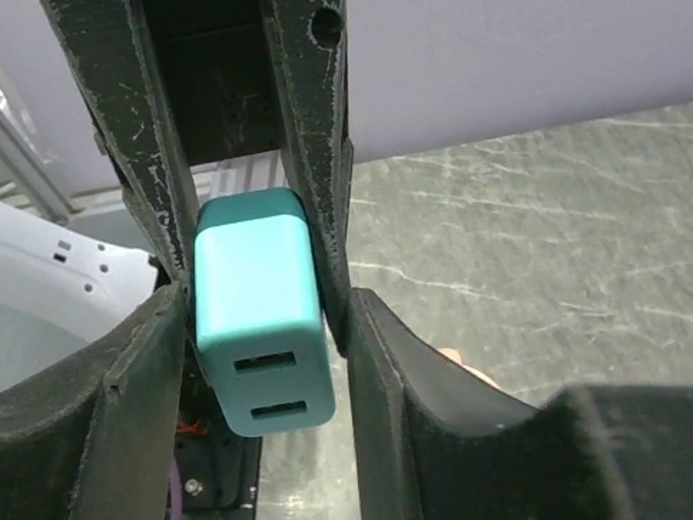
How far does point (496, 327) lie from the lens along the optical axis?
0.53 metres

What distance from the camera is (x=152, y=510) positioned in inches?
4.36

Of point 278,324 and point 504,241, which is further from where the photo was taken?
point 504,241

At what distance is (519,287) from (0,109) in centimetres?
57.4

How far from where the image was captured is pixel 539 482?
4.6 centimetres

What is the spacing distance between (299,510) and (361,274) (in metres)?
0.22

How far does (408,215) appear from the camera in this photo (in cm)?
62.6

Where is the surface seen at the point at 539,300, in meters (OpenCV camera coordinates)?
(0.159, 0.033, 0.535)

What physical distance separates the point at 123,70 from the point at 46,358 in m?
0.57

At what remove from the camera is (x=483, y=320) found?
0.54 meters

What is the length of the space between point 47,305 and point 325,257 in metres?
0.31

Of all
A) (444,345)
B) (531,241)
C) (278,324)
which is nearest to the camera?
(278,324)

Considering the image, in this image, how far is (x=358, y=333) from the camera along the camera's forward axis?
0.12 m

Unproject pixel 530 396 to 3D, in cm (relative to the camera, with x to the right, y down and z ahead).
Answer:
(13.7, 10.1, 48.5)

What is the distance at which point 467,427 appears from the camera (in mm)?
65

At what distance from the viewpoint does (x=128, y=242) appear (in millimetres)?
699

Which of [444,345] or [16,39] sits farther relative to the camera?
[16,39]

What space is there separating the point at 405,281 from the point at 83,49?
1.533 feet

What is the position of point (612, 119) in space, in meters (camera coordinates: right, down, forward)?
(0.267, -0.142, 0.642)

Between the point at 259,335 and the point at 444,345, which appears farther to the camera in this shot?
the point at 444,345

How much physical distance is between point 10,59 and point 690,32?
0.69m

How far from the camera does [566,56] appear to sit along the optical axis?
619mm

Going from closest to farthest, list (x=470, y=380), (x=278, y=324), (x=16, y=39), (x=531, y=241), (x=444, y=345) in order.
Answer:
(x=470, y=380) → (x=278, y=324) → (x=444, y=345) → (x=531, y=241) → (x=16, y=39)
